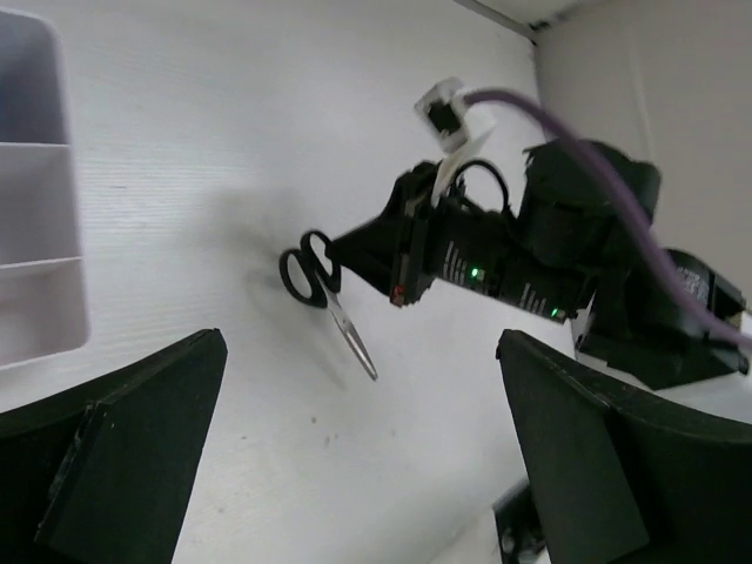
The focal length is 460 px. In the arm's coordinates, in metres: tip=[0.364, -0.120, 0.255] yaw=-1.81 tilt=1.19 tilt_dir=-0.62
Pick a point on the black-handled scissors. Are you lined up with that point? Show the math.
Black-handled scissors: pixel (343, 327)
Going straight down, the gripper lands at: (138, 350)
Offset right in the picture ≈ 0.180 m
Offset up in the picture ≈ 0.023 m
Picture right, in the arm's axes = (cos(yaw), sin(yaw)) = (cos(-1.81), sin(-1.81)) = (-0.237, -0.972)
Picture up, in the arm's axes = (-sin(yaw), cos(yaw)) = (0.972, -0.237)
Move = offset right × picture right + offset up × picture up = 0.180 × (-0.237, -0.972) + 0.023 × (0.972, -0.237) = (-0.020, -0.180) m
Target = tip + move = (0.364, -0.120) + (-0.020, -0.180) = (0.344, -0.300) m
Length of the move = √((-0.020)² + (-0.180)²) = 0.181 m
Lined up (within 0.02 m)? 0.181 ≥ 0.02, so no
